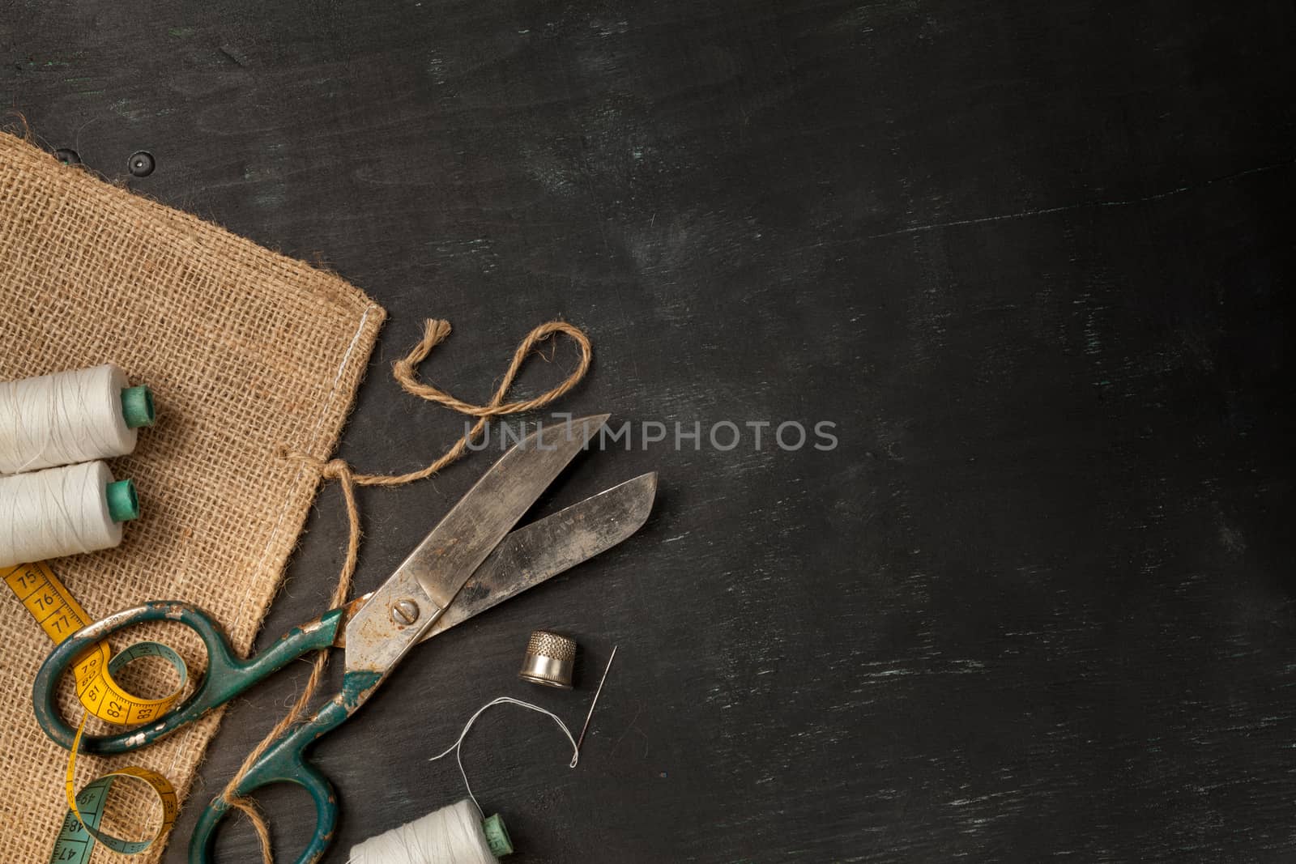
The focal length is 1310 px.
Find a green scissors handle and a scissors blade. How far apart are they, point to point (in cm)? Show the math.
Green scissors handle: at (204, 695), depth: about 51.3 cm
Scissors blade: at (459, 544), depth: about 51.5 cm
Gap in the image plane: about 11.6 cm
Depth gap = 51.5 - 51.3 = 0.2 cm
Distance = sqrt(gap in the image plane^2 + depth gap^2) = sqrt(11.6^2 + 0.2^2) = 11.6 cm
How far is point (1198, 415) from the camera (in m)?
0.567
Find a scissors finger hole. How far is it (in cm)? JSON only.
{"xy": [133, 676], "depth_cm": 52.0}
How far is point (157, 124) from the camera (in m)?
0.548
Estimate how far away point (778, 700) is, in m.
0.545
